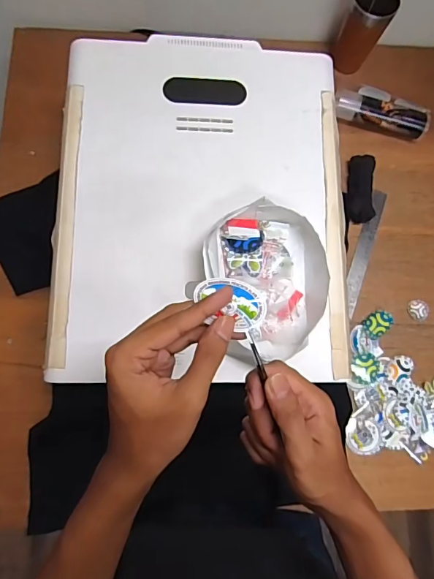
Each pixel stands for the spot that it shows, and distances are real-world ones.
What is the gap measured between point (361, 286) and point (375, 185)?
0.21m

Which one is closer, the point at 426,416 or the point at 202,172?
the point at 202,172

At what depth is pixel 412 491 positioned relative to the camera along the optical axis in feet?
2.27

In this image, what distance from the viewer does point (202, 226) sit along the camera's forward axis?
0.58 metres

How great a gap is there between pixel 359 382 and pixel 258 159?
408 mm

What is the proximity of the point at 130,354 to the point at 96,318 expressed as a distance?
0.27 m

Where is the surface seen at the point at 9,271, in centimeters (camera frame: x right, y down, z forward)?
(-35.2, -3.0, 71.0)

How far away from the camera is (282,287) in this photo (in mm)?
562

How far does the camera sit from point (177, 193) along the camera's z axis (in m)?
0.60

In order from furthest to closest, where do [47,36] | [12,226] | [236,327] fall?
1. [47,36]
2. [12,226]
3. [236,327]

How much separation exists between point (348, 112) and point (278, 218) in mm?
391

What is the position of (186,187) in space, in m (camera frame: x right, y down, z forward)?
(-0.043, -0.146, 0.599)

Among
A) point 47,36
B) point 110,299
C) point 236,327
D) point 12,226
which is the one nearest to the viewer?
point 236,327

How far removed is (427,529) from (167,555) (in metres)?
1.37

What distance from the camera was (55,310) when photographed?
0.55m

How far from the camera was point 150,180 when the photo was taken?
60.1cm

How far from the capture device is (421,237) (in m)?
0.80

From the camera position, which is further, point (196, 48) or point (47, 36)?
point (47, 36)

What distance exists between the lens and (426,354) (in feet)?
2.46

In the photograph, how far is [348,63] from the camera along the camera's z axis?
0.83 m

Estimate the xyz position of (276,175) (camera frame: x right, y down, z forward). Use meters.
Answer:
(0.085, -0.164, 0.602)

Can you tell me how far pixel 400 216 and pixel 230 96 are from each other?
15.61 inches

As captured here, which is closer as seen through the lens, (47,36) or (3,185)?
(3,185)
